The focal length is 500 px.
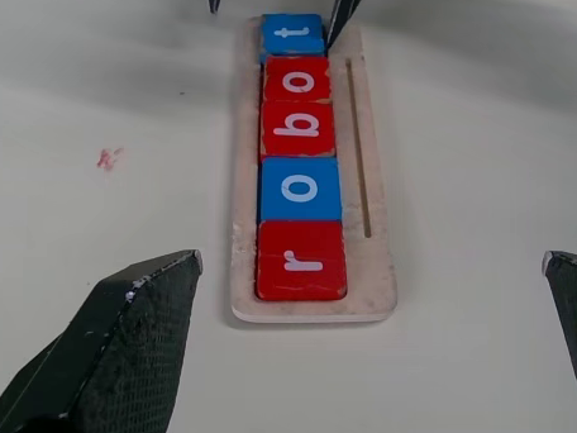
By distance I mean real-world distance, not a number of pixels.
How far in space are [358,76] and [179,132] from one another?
8.8cm

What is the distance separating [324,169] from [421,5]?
139 mm

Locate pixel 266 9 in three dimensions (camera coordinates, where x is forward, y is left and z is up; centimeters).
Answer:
(26.1, 1.1, 10.7)

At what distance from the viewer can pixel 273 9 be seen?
26.2cm

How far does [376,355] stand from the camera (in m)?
0.17

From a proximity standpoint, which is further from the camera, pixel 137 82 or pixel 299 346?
pixel 137 82

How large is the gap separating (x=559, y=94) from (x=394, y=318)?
157 mm

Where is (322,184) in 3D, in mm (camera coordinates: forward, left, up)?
(197, -13, 13)

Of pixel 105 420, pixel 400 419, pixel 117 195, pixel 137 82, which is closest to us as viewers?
pixel 105 420

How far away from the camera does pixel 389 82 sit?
24.1cm

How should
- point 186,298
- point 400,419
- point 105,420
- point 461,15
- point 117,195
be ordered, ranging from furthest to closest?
point 461,15
point 117,195
point 400,419
point 186,298
point 105,420

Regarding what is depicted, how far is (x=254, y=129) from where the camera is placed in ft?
0.71

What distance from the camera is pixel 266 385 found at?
15.9 cm

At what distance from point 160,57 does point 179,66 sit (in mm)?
10

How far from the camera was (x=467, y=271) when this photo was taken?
0.19m

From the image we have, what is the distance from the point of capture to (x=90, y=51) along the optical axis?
236 mm

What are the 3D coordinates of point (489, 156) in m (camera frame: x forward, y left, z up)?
(0.219, -0.090, 0.027)

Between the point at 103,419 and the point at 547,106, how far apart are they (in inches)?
9.65

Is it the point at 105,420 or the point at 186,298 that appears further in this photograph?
the point at 186,298

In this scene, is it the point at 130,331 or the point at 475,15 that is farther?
the point at 475,15

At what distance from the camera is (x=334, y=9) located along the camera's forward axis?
24.5 cm

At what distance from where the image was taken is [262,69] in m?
0.24

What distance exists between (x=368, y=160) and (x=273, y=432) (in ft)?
0.38
